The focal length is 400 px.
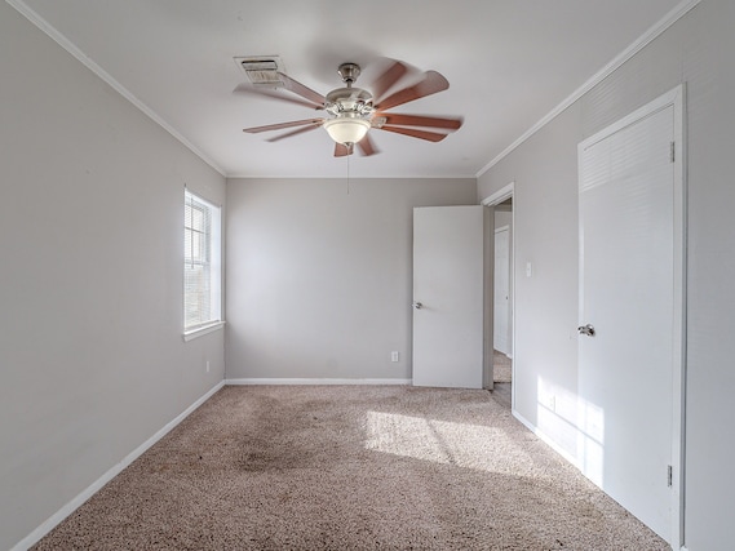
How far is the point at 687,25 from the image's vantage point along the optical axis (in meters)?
1.74

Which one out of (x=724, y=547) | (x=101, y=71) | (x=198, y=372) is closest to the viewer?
(x=724, y=547)

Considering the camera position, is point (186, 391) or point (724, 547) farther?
point (186, 391)

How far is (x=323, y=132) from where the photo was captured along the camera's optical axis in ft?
10.8

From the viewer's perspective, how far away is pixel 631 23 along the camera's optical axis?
1.88 meters

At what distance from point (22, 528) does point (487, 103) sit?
3442mm

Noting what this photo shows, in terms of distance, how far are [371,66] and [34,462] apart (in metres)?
2.61

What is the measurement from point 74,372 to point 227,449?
1181mm

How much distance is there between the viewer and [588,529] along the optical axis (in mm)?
1992

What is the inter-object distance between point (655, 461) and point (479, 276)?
2655 mm

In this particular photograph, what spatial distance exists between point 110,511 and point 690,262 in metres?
3.06

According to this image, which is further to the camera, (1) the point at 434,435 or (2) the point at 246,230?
(2) the point at 246,230

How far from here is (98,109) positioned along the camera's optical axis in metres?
2.34

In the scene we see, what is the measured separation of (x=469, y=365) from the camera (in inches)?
176

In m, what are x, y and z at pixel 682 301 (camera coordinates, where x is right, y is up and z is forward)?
(1.37, -0.11, 1.76)

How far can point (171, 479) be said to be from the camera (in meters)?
2.46

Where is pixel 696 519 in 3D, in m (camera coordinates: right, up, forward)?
(1.38, -1.02, 1.70)

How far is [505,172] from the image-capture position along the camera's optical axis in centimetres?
385

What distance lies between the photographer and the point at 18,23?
5.82ft

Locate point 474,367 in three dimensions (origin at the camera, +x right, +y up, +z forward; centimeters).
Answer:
(118, -101, 445)

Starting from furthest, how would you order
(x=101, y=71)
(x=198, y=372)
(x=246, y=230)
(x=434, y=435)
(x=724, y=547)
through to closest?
(x=246, y=230) → (x=198, y=372) → (x=434, y=435) → (x=101, y=71) → (x=724, y=547)

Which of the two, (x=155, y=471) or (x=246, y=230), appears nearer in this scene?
(x=155, y=471)

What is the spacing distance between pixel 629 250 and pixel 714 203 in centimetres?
51
